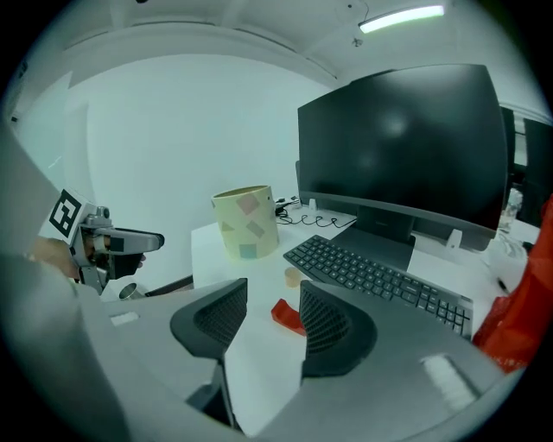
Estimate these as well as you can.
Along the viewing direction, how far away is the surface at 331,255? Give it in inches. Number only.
11.4
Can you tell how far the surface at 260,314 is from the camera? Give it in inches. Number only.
7.9
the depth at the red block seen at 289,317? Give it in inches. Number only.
6.8
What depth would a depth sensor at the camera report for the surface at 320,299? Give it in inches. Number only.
2.6
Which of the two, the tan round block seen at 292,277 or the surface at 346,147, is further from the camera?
surface at 346,147
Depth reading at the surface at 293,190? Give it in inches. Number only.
66.0
